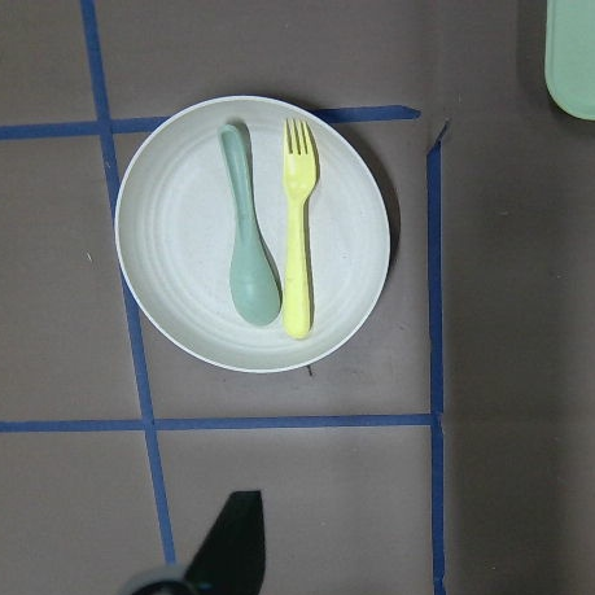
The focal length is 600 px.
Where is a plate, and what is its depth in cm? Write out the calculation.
Location: (175, 204)
Opposite edges: (151, 134), (351, 334)
Size in the image = √((351 - 151)² + (334 - 134)²) = 283 px
Actual size ≈ 20.0 cm
Depth = focal length · actual size / size in the image = 600 · 20.0 / 283 = 42.4 cm
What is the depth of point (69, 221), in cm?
46.5
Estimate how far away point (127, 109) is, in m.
0.443
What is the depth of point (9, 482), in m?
0.522
